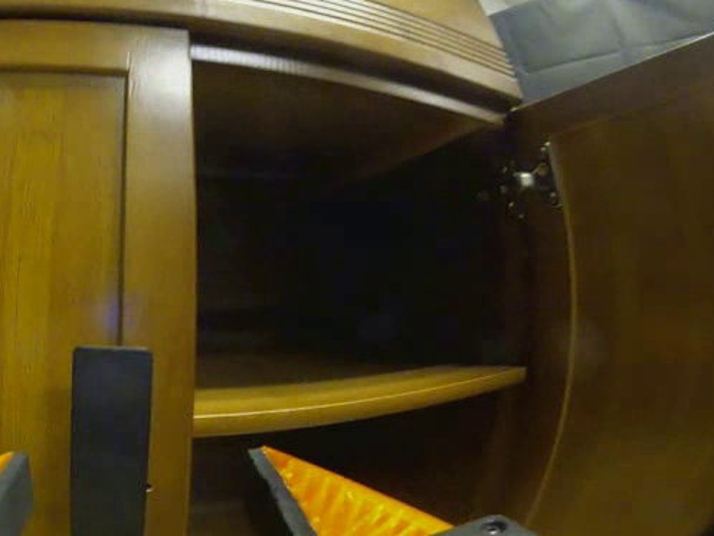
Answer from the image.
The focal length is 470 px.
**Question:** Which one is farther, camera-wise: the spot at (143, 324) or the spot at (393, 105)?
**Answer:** spot at (393, 105)

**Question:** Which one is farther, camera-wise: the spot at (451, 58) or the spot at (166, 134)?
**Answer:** spot at (451, 58)

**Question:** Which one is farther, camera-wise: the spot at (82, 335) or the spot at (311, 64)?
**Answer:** spot at (311, 64)

